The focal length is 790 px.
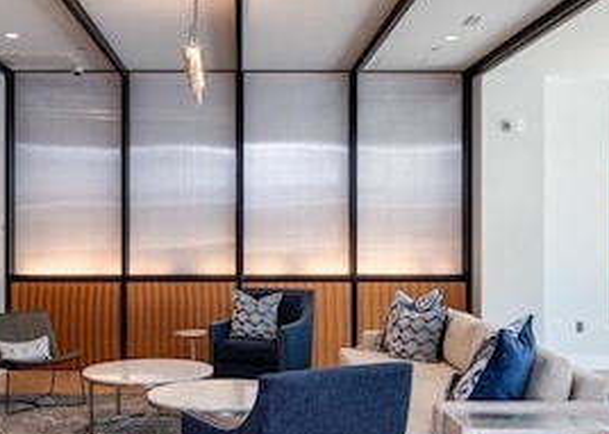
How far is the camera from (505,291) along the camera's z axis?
24.0 feet

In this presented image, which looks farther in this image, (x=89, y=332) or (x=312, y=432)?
(x=89, y=332)

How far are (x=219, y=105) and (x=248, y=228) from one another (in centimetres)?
120

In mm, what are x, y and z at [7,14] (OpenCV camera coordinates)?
(-2132, -1446, 5532)

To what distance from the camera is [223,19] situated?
5865 millimetres

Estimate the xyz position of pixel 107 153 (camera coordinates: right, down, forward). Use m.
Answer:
(-1.88, -0.60, 7.39)

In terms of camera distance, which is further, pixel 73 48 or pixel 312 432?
pixel 73 48

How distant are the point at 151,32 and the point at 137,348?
115 inches

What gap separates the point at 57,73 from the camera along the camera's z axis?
289 inches

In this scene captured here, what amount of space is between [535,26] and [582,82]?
2129mm

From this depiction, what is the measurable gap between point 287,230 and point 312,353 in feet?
4.42

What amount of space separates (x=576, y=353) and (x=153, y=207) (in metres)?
4.28

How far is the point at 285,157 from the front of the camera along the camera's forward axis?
7.51 metres

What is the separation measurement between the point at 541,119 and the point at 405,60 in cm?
139

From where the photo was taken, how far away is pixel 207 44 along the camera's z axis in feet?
21.4

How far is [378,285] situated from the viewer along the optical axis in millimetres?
7473

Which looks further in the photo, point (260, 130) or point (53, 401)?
point (260, 130)

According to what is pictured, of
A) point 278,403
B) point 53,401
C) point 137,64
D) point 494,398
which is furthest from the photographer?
point 137,64

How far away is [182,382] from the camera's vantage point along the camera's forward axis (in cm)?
419

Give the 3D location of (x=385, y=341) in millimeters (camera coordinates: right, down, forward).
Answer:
(553, 886, 5621)

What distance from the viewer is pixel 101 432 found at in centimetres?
505

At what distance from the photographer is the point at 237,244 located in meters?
7.45

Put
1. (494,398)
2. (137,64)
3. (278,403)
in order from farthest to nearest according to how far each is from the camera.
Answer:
(137,64) > (494,398) > (278,403)
